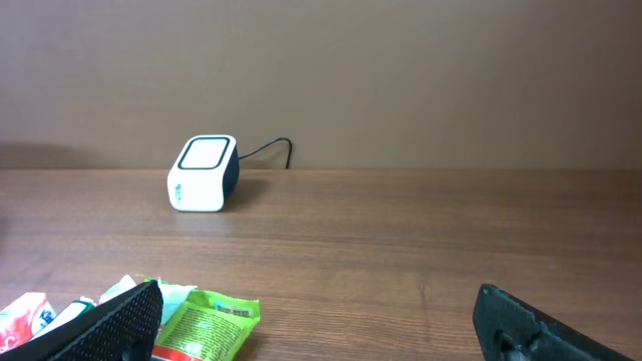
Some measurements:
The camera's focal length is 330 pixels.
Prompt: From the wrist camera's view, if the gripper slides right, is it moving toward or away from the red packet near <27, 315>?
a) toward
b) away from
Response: b)

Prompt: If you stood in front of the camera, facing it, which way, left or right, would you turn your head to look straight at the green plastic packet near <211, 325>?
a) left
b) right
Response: b)

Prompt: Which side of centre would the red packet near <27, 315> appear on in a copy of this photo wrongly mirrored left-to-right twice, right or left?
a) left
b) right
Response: a)

